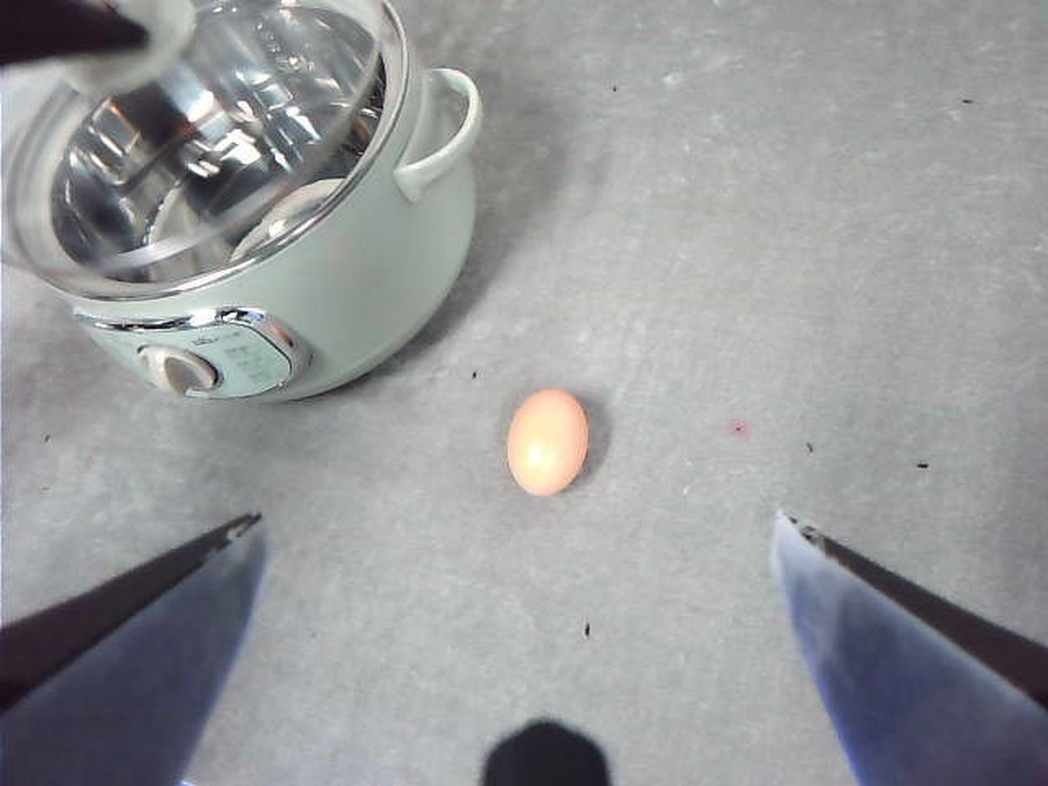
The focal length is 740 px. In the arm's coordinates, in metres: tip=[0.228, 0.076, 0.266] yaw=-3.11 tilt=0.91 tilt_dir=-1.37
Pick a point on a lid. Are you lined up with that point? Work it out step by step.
Lid: pixel (158, 162)
Going straight down, the gripper lands at: (640, 708)
Error right in the picture: about -0.273 m
Error up in the picture: about 0.307 m
Picture right, in the arm's axes = (cos(yaw), sin(yaw)) = (cos(-3.11), sin(-3.11)) = (-1.000, -0.032)
Picture up, in the arm's axes = (-sin(yaw), cos(yaw)) = (0.032, -1.000)
Move = error right * picture right + error up * picture up = -0.273 * (-1.000, -0.032) + 0.307 * (0.032, -1.000) = (0.283, -0.298) m
Target = tip + move = (0.228, 0.076) + (0.283, -0.298) = (0.511, -0.222) m
Distance to move = sqrt(0.283^2 + (-0.298)^2) = 0.411 m
Lined up (within 0.02 m)? 0.411 >= 0.02, so no
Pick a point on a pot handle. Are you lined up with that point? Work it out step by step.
Pot handle: pixel (416, 176)
Going straight down, the gripper lands at: (640, 708)
Error right in the picture: about -0.088 m
Error up in the picture: about 0.232 m
Picture right, in the arm's axes = (cos(yaw), sin(yaw)) = (cos(-3.11), sin(-3.11)) = (-1.000, -0.032)
Picture up, in the arm's axes = (-sin(yaw), cos(yaw)) = (0.032, -1.000)
Move = error right * picture right + error up * picture up = -0.088 * (-1.000, -0.032) + 0.232 * (0.032, -1.000) = (0.095, -0.229) m
Target = tip + move = (0.228, 0.076) + (0.095, -0.229) = (0.323, -0.153) m
Distance to move = sqrt(0.095^2 + (-0.229)^2) = 0.248 m
Lined up (within 0.02 m)? 0.248 >= 0.02, so no
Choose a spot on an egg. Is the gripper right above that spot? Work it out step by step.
Egg: pixel (547, 441)
Going straight down, the gripper lands at: (640, 708)
Error right in the picture: about -0.036 m
Error up in the picture: about 0.122 m
Picture right, in the arm's axes = (cos(yaw), sin(yaw)) = (cos(-3.11), sin(-3.11)) = (-1.000, -0.032)
Picture up, in the arm's axes = (-sin(yaw), cos(yaw)) = (0.032, -1.000)
Move = error right * picture right + error up * picture up = -0.036 * (-1.000, -0.032) + 0.122 * (0.032, -1.000) = (0.040, -0.121) m
Target = tip + move = (0.228, 0.076) + (0.040, -0.121) = (0.268, -0.045) m
Distance to move = sqrt(0.040^2 + (-0.121)^2) = 0.127 m
Lined up (within 0.02 m)? 0.127 >= 0.02, so no
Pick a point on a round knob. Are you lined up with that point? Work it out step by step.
Round knob: pixel (180, 372)
Going straight down, the gripper lands at: (640, 708)
Error right in the picture: about -0.220 m
Error up in the picture: about 0.153 m
Picture right, in the arm's axes = (cos(yaw), sin(yaw)) = (cos(-3.11), sin(-3.11)) = (-1.000, -0.032)
Picture up, in the arm's axes = (-sin(yaw), cos(yaw)) = (0.032, -1.000)
Move = error right * picture right + error up * picture up = -0.220 * (-1.000, -0.032) + 0.153 * (0.032, -1.000) = (0.225, -0.146) m
Target = tip + move = (0.228, 0.076) + (0.225, -0.146) = (0.453, -0.070) m
Distance to move = sqrt(0.225^2 + (-0.146)^2) = 0.268 m
Lined up (within 0.02 m)? 0.268 >= 0.02, so no
